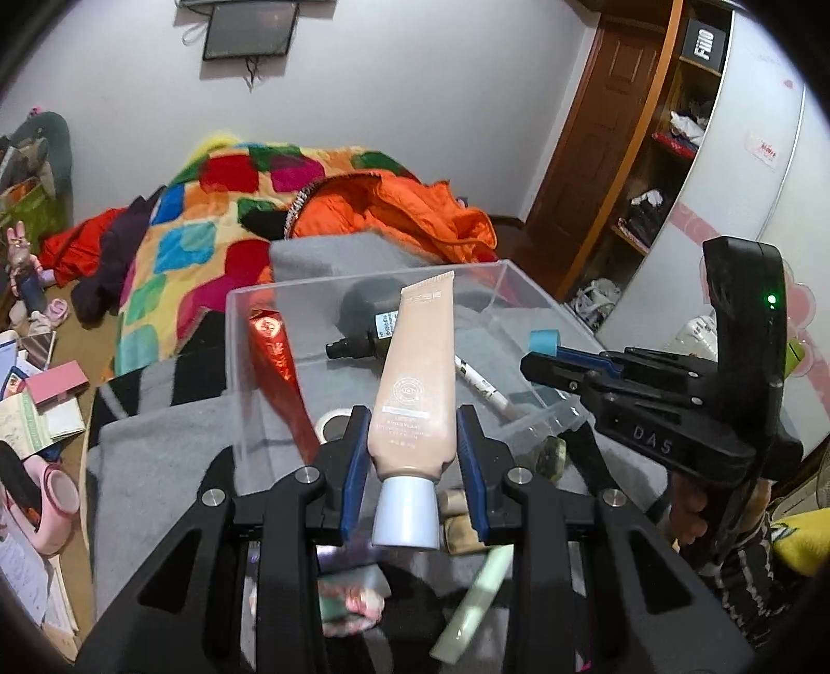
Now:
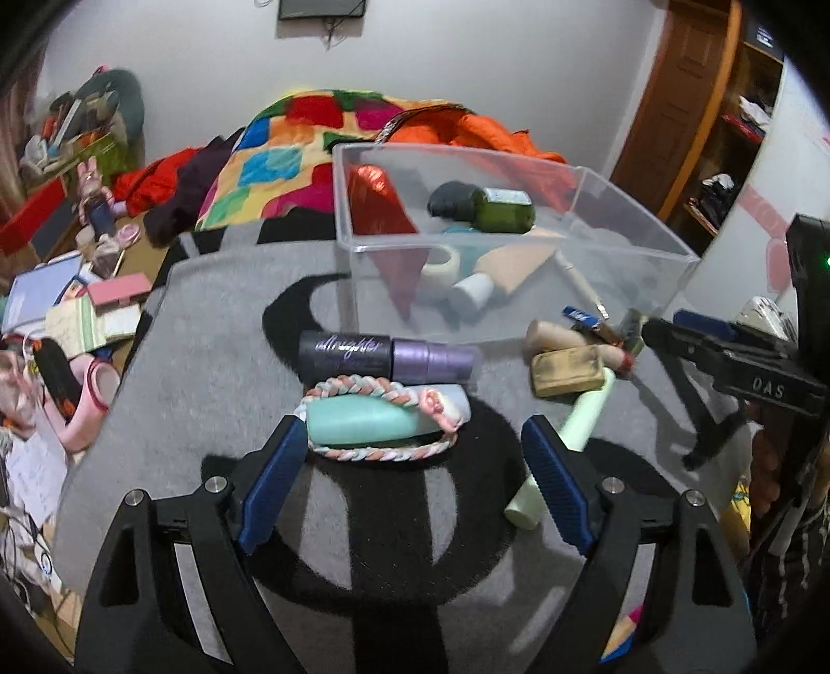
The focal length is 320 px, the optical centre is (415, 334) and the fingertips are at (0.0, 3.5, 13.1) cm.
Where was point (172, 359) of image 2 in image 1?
[130, 541]
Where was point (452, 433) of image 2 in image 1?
[377, 616]
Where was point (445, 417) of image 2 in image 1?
[369, 610]
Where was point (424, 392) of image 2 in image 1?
[348, 590]
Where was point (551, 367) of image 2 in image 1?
[461, 533]
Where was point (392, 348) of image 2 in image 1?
[314, 549]
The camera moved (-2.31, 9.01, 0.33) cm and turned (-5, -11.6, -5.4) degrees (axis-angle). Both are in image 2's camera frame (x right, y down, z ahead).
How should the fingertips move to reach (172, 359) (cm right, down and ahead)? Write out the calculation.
In image 1: (130, 541)
Lens distortion: too large to triangulate
Estimated depth ≈ 15.0 cm
Right of the camera ≈ -14.5 cm
Down from the camera ≈ 1.4 cm
Offset = (right, down, depth) - fingertips = (-14.5, 1.4, 15.0) - (0.0, 3.5, 13.1) = (-14.5, -2.1, 1.9) cm
Between the fingers? no
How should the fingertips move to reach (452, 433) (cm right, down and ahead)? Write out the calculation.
In image 1: (377, 616)
Lens distortion: too large to triangulate
Estimated depth ≈ 12.6 cm
Right of the camera = (x - centre x) · depth / focal length = (452 - 415) · 12.6 / 320 = 1.5 cm
Down from the camera = (y - centre y) · depth / focal length = (433 - 334) · 12.6 / 320 = 3.9 cm
Offset = (right, down, depth) - fingertips = (1.5, 3.9, 12.6) - (0.0, 3.5, 13.1) = (1.5, 0.4, -0.5) cm
Between the fingers? yes
